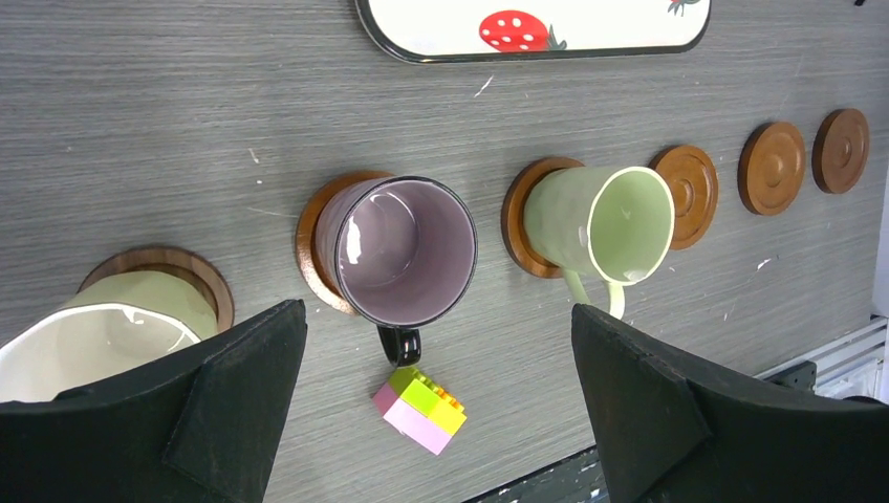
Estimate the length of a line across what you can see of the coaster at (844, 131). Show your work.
Physical size ~ 10.9 cm
Edges: (841, 110), (841, 193)
Apparent size = 193 - 110 = 83 px
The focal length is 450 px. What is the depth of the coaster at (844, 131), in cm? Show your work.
Depth = focal length * physical size / apparent size = 450 * 10.9 / 83 = 59.1 cm
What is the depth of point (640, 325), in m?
0.492
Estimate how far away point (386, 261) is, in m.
0.356
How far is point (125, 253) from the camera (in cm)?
27.9
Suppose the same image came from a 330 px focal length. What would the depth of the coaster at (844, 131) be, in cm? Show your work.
Depth = focal length * physical size / apparent size = 330 * 10.9 / 83 = 43.3 cm
